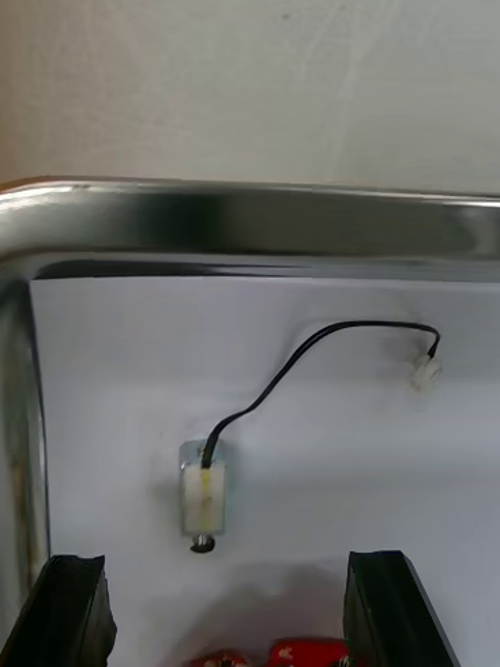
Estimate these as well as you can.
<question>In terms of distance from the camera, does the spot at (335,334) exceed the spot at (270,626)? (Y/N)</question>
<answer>N.</answer>
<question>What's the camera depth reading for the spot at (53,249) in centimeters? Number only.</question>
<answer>8.7</answer>
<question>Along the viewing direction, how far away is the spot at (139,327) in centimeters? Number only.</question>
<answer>12.0</answer>
